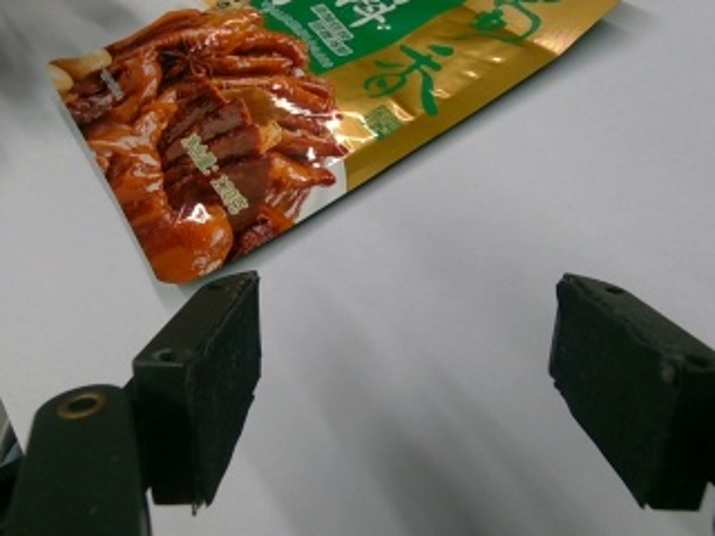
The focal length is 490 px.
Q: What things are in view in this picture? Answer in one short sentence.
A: A shiny food packet lies on a pale surface, with two black gripper jaws in front.
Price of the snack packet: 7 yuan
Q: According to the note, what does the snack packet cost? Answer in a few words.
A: 7 yuan
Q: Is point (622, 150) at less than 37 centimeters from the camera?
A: Yes
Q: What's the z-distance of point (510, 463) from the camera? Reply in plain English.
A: Point (510, 463) lies at roughly 12.7 centimeters from the camera.
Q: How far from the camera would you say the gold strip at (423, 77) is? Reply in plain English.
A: Looking through the camera, the gold strip at (423, 77) is about 20.4 centimeters away.
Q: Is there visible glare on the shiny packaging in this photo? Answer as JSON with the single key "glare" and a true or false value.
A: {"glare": true}
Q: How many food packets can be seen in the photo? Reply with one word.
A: One
